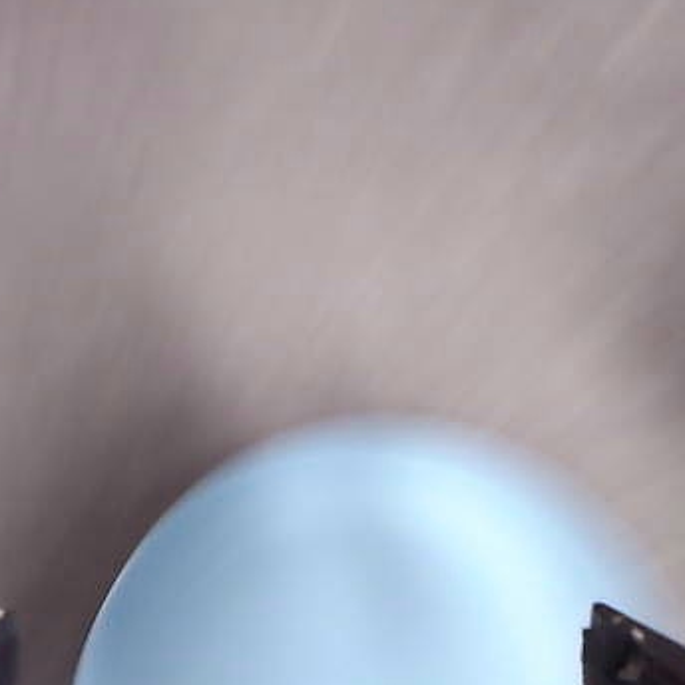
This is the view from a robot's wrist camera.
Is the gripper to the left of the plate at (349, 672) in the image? Yes
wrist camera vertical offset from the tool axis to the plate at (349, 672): Down 11.5 centimetres
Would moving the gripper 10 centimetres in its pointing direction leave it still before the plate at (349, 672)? Yes
